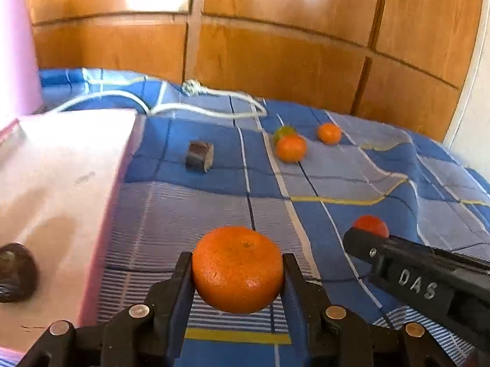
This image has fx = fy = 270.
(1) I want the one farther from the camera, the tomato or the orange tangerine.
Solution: the tomato
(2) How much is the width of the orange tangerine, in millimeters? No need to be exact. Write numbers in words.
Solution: thirty-seven millimetres
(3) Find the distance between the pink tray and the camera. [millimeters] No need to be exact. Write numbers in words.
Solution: two hundred forty-nine millimetres
